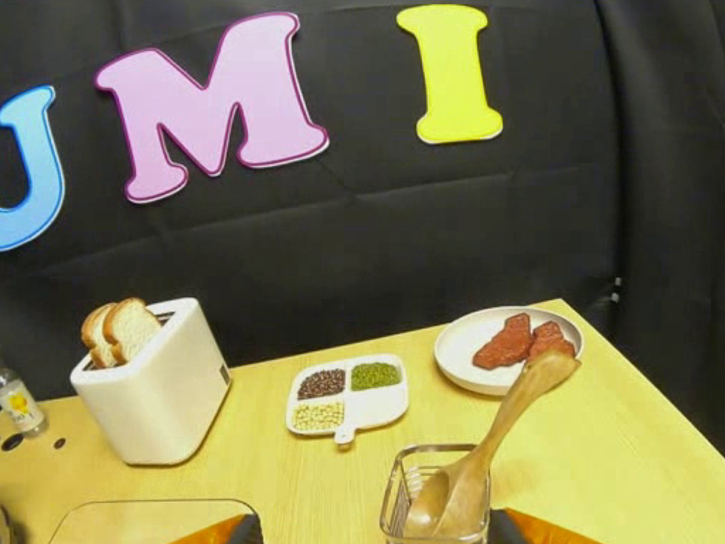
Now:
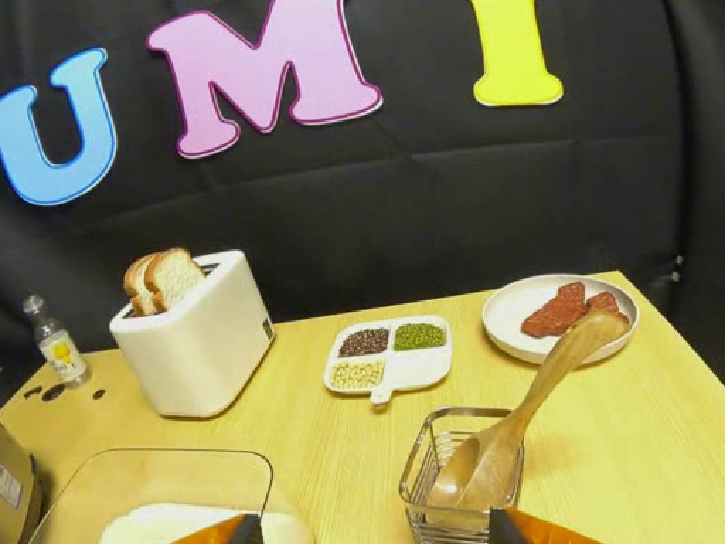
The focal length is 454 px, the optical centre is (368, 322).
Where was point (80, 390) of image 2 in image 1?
[39, 439]
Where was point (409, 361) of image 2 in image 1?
[368, 400]
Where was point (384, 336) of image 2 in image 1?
[340, 377]
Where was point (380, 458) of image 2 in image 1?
[350, 495]
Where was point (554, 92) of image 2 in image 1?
[494, 127]
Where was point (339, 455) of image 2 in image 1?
[310, 494]
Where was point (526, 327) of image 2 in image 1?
[477, 361]
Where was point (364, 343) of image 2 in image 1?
[322, 384]
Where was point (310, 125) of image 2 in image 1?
[258, 168]
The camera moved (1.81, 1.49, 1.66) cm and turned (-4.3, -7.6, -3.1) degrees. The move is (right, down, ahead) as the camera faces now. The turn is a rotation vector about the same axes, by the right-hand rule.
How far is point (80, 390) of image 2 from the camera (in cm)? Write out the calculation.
Match in image 1: (39, 439)
Lens distortion: too large to triangulate
Depth by eye ~ 69.7 cm
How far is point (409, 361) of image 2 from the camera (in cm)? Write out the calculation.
Match in image 1: (368, 400)
Lens distortion: too large to triangulate
Depth by eye ~ 54.3 cm
